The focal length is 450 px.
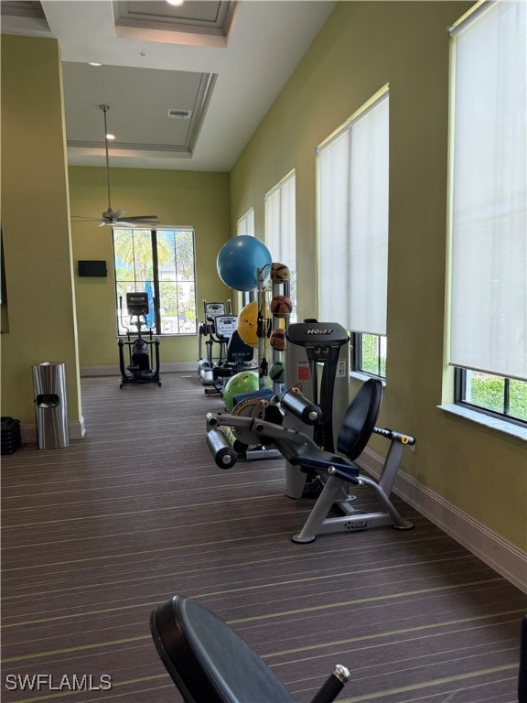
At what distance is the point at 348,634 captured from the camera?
75.0 inches

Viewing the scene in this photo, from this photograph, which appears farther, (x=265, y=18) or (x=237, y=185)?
(x=237, y=185)

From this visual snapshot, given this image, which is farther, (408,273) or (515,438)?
(408,273)

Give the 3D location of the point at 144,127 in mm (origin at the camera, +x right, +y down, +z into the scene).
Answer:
(-1914, -3585, 7184)

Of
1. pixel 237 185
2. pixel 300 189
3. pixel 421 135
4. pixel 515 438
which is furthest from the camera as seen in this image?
pixel 237 185

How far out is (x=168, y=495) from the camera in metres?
3.36

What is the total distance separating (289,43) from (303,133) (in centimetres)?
82

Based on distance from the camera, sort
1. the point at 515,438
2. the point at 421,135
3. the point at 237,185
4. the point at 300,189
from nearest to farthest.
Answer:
the point at 515,438, the point at 421,135, the point at 300,189, the point at 237,185

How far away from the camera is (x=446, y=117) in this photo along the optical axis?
102 inches

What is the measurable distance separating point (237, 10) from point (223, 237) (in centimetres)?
554

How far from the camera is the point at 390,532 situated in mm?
2740

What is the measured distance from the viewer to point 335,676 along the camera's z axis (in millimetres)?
735

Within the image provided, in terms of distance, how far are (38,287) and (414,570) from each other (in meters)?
4.25

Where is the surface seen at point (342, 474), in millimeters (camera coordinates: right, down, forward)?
(454, 705, 2568)

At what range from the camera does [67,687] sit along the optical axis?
1677mm

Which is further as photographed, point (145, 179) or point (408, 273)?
point (145, 179)

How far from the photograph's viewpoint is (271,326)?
4523 mm

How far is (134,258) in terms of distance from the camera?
905cm

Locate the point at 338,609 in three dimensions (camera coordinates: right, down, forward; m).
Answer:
(0.35, 1.19, 2.06)

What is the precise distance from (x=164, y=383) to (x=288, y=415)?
17.5ft

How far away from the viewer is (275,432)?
106 inches

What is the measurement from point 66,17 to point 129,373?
5.90 m

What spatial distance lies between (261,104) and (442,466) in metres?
5.26
